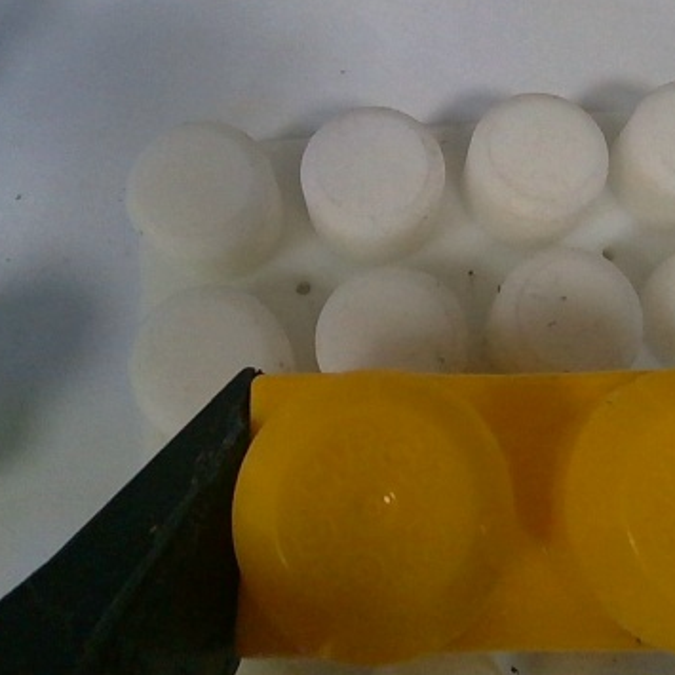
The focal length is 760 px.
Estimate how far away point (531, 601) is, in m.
0.08
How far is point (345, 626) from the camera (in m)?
0.07
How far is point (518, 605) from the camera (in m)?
0.08
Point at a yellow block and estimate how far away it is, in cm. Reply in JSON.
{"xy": [419, 516], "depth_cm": 6.9}
